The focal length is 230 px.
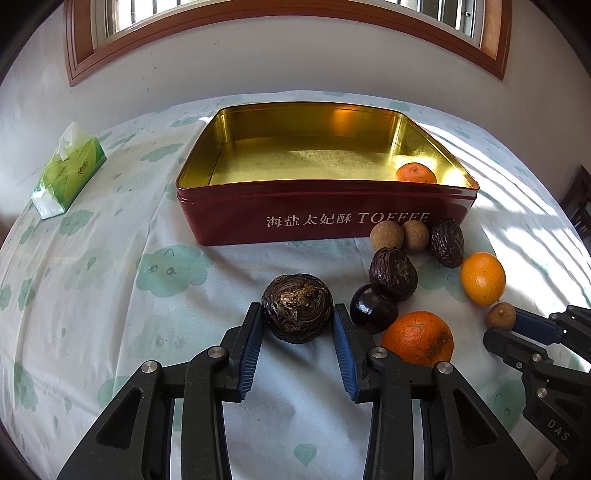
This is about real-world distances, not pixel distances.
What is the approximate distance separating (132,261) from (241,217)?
10.2cm

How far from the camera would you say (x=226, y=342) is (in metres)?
0.085

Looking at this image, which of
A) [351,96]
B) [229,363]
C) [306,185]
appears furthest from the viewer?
[351,96]

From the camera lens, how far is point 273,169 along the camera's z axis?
218 millimetres

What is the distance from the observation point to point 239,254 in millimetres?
154

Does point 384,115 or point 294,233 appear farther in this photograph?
point 384,115

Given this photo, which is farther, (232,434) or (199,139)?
(199,139)

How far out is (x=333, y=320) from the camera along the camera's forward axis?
11.4cm

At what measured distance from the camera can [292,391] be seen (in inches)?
3.94

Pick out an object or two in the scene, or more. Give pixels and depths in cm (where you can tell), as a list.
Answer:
- single mandarin [416,174]: 17.0 cm
- round fruit [297,313]: 10.6 cm
- green tissue pack [68,174]
- blemished orange [417,338]: 8.6 cm
- glossy black-purple fruit [373,309]: 11.0 cm
- red toffee tin [325,218]: 14.6 cm

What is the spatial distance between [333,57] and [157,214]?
1.977 feet

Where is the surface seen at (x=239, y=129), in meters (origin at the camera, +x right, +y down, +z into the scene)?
(-0.071, -0.151, 0.250)

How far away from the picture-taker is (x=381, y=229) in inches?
5.62

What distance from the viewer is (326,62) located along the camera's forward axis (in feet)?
1.502

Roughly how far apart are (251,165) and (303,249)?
121 mm

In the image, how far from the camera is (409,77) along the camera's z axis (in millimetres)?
474

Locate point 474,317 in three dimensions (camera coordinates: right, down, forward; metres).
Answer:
(0.129, 0.049, 0.122)

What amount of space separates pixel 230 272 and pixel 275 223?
0.044m
